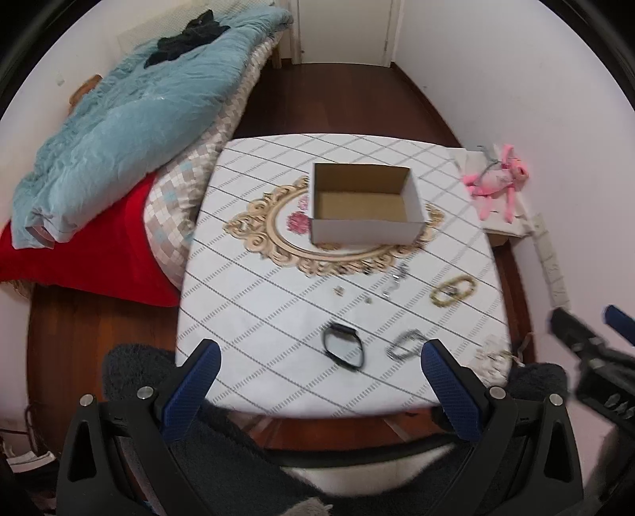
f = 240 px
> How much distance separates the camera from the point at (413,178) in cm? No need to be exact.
37
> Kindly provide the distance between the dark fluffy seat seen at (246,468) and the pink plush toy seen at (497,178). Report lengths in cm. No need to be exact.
109
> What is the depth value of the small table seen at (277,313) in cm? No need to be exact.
35
